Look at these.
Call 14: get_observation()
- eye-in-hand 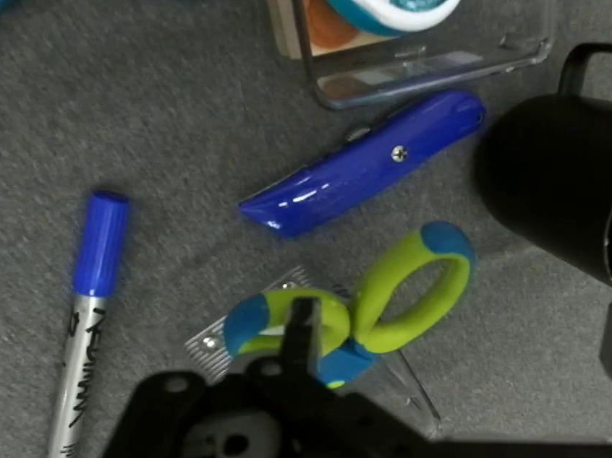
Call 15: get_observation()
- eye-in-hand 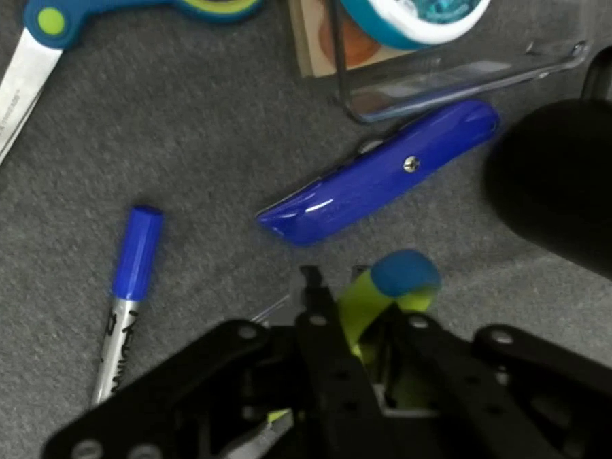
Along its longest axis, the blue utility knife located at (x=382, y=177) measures 5.1 inches.
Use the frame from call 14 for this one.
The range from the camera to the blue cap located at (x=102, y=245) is 9.0 inches.
